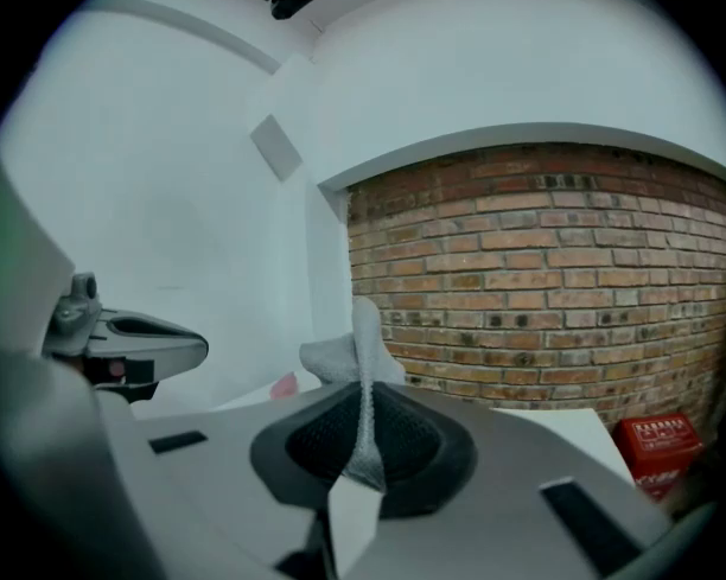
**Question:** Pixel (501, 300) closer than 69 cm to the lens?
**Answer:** Yes

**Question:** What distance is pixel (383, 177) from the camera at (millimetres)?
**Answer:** About 621 mm from the camera.

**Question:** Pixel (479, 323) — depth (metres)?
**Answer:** Close to 0.477 m.

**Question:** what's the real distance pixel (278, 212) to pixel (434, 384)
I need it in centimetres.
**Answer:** Close to 85.8 cm.

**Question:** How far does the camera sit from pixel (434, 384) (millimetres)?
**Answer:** Approximately 554 mm.

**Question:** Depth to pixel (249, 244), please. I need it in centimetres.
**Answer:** Depth: 53.8 cm.

